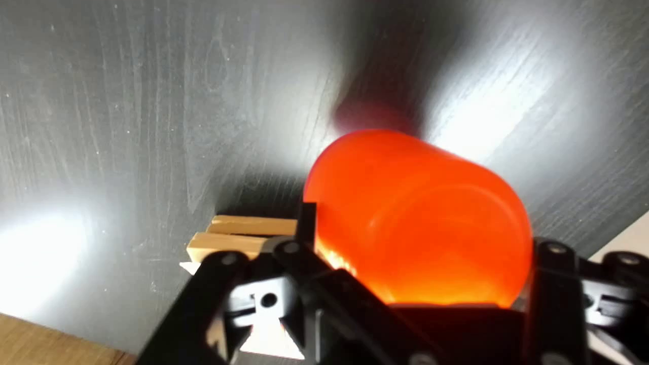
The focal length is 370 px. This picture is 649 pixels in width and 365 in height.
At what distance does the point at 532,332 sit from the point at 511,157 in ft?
0.580

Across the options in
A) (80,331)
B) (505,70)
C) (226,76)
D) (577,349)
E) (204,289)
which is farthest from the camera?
(80,331)

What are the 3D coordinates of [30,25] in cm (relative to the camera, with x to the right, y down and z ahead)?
(-17.8, -9.5, 22.4)

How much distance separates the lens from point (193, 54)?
22.0 cm

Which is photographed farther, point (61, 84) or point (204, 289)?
point (61, 84)

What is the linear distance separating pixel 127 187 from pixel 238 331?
22.6cm

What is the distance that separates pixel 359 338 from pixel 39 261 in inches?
16.40

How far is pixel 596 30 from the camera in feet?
0.603

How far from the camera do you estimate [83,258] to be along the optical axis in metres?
0.357

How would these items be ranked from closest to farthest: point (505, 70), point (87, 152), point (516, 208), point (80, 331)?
point (516, 208) → point (505, 70) → point (87, 152) → point (80, 331)

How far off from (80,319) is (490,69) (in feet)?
1.595

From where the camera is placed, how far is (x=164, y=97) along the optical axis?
0.788ft

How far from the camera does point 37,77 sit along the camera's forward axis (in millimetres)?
245

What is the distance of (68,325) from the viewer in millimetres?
439

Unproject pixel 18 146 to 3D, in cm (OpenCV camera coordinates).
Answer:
(-23.5, -2.9, 28.3)

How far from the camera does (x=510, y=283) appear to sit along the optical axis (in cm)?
12.8

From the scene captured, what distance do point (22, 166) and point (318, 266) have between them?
306 mm

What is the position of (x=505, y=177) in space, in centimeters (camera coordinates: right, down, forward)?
(11.4, -0.4, 23.9)

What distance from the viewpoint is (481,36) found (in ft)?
0.632

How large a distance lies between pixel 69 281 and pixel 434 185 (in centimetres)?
40.9

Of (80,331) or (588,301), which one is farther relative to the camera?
(80,331)

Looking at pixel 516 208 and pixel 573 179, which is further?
pixel 573 179

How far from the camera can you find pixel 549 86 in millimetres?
203
